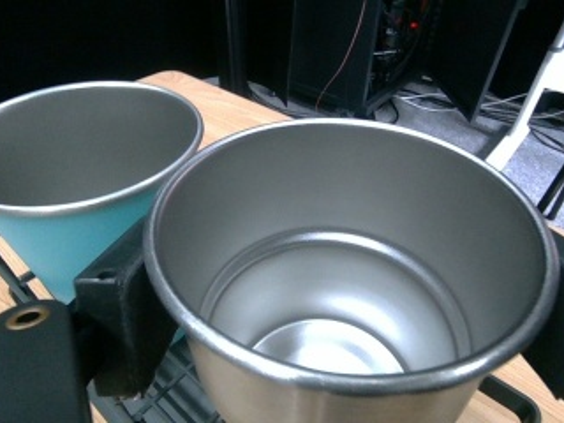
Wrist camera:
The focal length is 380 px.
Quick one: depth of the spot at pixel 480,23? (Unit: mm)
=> 1406 millimetres.
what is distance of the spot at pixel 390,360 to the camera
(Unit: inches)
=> 4.6 inches.
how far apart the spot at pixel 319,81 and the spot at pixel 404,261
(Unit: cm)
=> 148.4 centimetres.
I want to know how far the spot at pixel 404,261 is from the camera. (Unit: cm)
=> 11.4 centimetres.
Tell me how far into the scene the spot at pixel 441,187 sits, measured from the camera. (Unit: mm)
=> 97 millimetres.
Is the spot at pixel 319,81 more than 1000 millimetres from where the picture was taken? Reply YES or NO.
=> YES.
